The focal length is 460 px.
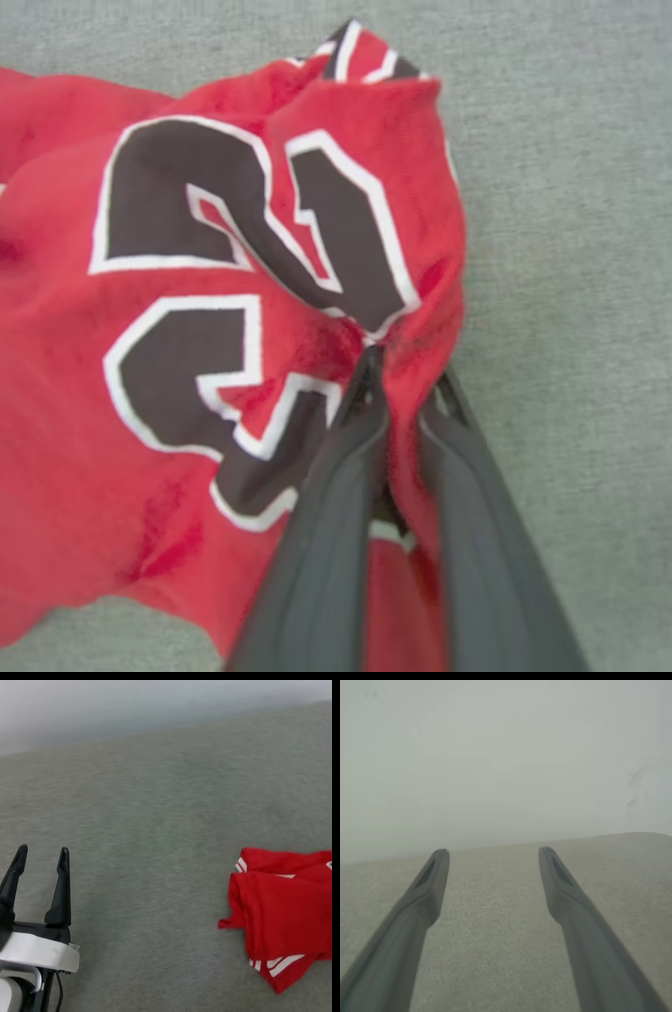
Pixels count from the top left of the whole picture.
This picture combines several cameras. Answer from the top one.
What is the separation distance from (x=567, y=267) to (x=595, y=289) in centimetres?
1.1

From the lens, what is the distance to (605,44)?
0.143m

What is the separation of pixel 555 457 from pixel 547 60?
0.436 feet

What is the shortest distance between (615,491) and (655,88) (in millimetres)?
135

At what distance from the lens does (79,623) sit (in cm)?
15.6

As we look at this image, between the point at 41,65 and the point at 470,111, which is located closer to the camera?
the point at 470,111

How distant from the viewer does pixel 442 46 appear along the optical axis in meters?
0.150

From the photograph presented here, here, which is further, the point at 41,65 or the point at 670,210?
the point at 41,65

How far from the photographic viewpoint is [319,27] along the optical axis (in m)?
0.157

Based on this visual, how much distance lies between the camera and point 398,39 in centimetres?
15.2

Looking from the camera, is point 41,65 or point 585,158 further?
point 41,65

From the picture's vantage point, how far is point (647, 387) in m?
0.132

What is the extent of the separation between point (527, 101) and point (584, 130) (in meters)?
0.021

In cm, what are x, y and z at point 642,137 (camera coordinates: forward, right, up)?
(13.8, 10.1, 6.6)

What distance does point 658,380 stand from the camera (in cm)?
13.2

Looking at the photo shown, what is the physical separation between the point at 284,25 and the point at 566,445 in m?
0.170

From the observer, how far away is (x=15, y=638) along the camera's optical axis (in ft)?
0.519

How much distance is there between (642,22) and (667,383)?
0.126m

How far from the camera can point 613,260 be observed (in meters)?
0.136

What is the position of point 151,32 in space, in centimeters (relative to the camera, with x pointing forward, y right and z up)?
(16.6, -6.5, 10.8)

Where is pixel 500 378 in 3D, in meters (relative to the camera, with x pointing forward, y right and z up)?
(0.138, 0.051, -0.014)
